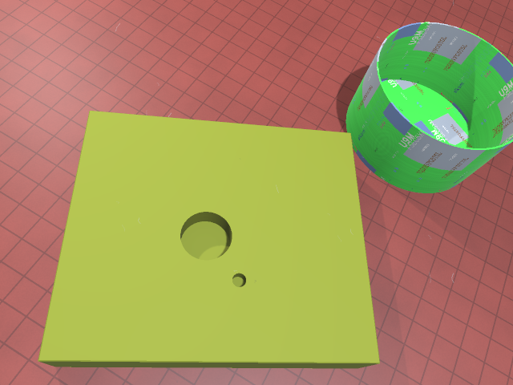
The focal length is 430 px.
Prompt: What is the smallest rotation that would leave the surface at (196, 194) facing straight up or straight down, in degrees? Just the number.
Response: 0

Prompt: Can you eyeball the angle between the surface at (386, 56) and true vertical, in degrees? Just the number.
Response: 0

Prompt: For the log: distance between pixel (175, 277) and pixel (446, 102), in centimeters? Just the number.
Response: 26

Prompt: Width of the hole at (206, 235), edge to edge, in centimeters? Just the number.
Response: 3

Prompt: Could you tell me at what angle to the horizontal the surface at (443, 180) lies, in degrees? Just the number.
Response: 89

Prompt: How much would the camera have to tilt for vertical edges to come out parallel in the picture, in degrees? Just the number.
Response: 62

